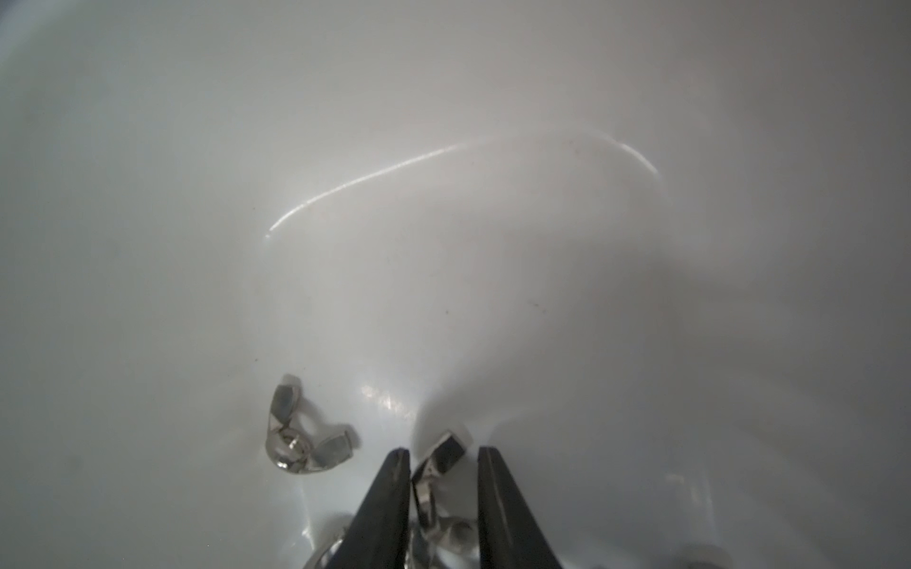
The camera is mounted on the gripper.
Query: If this photo were flipped horizontally, left to right, would the loose nut near <300, 438> be on the left or right side of the wing nut near <439, 468>?
A) right
B) left
Result: A)
Query: A guess about which side of the wing nut near <439, 468> the loose nut near <300, 438> is on turned out correct. Which side was guessed, right or left?
A) left
B) right
Result: A)
